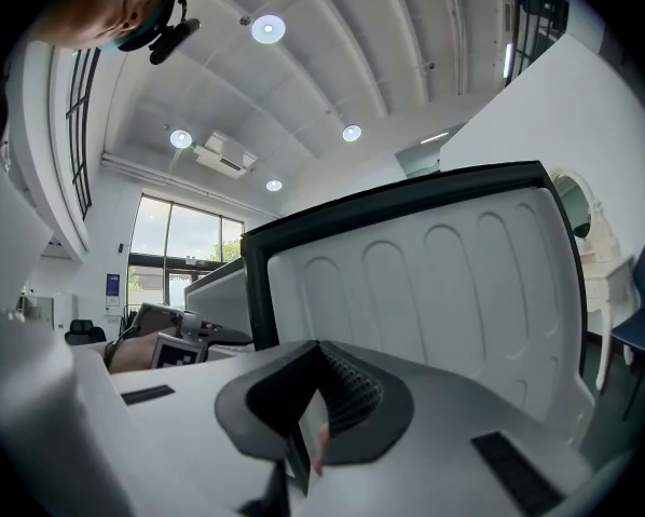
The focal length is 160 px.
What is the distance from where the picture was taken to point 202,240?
12.758ft

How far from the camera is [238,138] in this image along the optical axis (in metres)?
3.548

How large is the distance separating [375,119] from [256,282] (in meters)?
5.984

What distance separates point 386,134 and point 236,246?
19.188 ft

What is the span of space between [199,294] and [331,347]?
1.358 feet

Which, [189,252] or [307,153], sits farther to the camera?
[307,153]

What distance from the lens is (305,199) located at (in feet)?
17.534

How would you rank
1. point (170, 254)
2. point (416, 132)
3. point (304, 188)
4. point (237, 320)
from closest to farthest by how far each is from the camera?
1. point (237, 320)
2. point (170, 254)
3. point (416, 132)
4. point (304, 188)

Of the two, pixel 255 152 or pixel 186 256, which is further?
pixel 255 152

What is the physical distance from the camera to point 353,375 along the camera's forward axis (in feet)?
0.229

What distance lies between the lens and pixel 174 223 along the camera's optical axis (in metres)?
3.266

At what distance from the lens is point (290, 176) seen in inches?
214.83

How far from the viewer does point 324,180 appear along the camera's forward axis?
501.0 cm

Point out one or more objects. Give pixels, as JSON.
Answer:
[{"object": "door", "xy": [437, 280]}]

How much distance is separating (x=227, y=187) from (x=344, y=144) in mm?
3984

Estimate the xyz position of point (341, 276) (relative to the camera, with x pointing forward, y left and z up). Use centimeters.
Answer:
(13.8, -1.6, -1.6)

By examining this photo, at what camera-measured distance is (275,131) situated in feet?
12.182

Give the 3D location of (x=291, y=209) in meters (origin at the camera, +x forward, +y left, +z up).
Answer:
(5.618, 1.096, 1.742)
